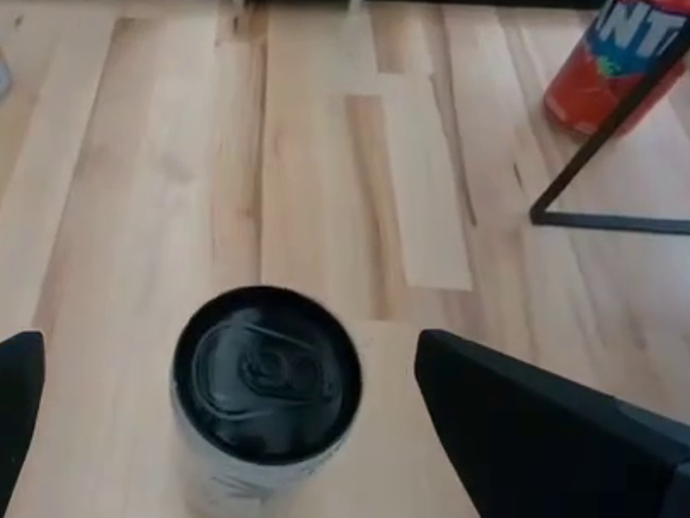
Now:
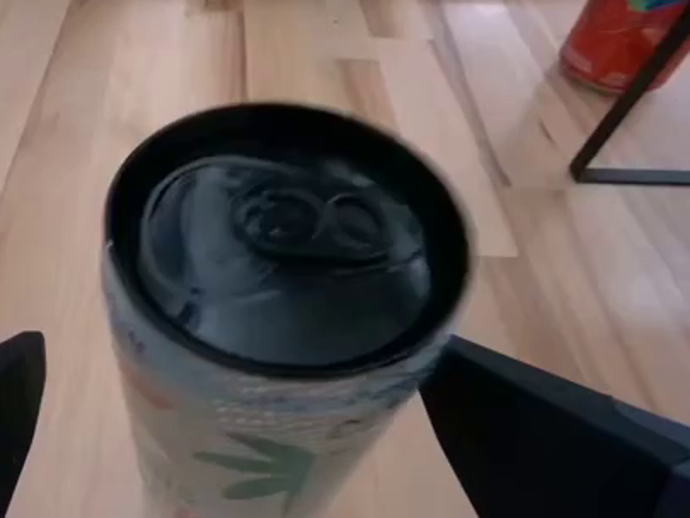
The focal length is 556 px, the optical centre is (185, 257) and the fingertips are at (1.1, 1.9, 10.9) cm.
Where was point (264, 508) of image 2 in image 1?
[250, 504]
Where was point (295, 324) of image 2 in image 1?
[265, 431]
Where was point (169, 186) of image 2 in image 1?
[210, 336]
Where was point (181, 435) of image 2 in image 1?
[202, 467]
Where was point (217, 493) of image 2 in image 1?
[223, 493]
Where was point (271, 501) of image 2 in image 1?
[253, 502]
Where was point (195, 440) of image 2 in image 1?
[210, 472]
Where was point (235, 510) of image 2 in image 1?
[234, 501]
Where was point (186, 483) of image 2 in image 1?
[205, 486]
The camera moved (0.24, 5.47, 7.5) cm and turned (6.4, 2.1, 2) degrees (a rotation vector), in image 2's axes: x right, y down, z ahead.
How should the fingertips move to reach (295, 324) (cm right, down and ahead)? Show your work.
Same point in image 1: (265, 431)
Lens distortion: small
With the camera's turn undone = (265, 431) rotated by (-6.4, -2.1, -2) degrees = (255, 498)
Parallax in y = 498 - 324 = 174 px
Pixels from centre = 498 - 257 = 241 px
Depth = (focal length * move down - pixels from centre * move ahead) / parallax = (556 * 5.47 - 241 * 7.5) / 174 = (3041.32 - 1807.5) / 174 = 1233.82 / 174 = 7.1 cm
Right of the camera = (x - centre x) * depth / focal length = (295 - 185) * 7.1 / 556 = 1.4 cm
Down from the camera = (y - centre y) * depth / focal length = (324 - 257) * 7.1 / 556 = 0.9 cm
Offset = (right, down, depth) - fingertips = (1.4, 0.9, 7.1) - (1.1, 1.9, 10.9) = (0.3, -1.0, -3.8) cm
Would closing now pinch that exact spot? no
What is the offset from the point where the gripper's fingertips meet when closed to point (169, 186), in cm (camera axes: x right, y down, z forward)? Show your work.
Same point in image 1: (210, 336)
Lens distortion: small
With the camera's turn undone = (210, 336) rotated by (-6.4, -2.1, -2) degrees = (194, 400)
Parallax in y = 400 - 186 = 214 px
Pixels from centre = 400 - 257 = 143 px
Depth = (focal length * move down - pixels from centre * move ahead) / parallax = (556 * 5.47 - 143 * 7.5) / 214 = (3041.32 - 1072.5) / 214 = 1968.82 / 214 = 9.2 cm
Right of the camera = (x - centre x) * depth / focal length = (169 - 185) * 9.2 / 556 = -0.3 cm
Down from the camera = (y - centre y) * depth / focal length = (186 - 257) * 9.2 / 556 = -1.2 cm
Offset = (right, down, depth) - fingertips = (-0.3, -1.2, 9.2) - (1.1, 1.9, 10.9) = (-1.4, -3.1, -1.7) cm
Would closing now pinch that exact spot? no
